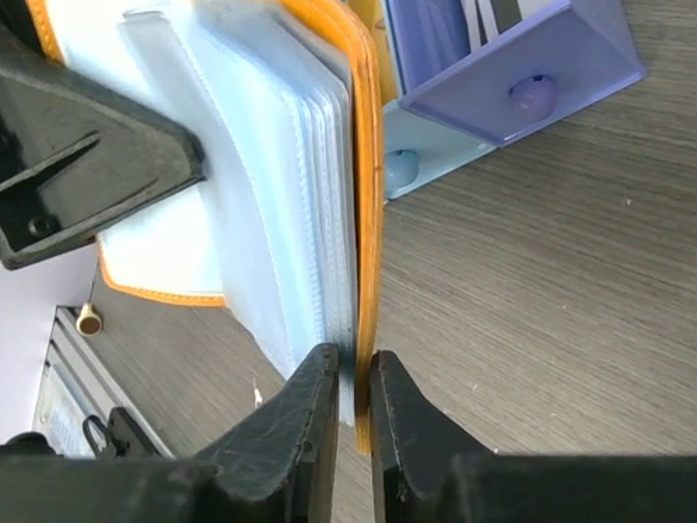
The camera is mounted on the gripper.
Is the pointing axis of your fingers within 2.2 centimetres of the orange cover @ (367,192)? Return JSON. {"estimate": false}
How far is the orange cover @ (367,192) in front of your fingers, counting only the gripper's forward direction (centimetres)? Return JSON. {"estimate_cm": 1.9}
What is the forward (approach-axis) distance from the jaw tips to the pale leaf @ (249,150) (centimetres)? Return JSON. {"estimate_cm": 3.5}
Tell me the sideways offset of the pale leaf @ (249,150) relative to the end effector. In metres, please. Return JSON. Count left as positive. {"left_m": 0.024}
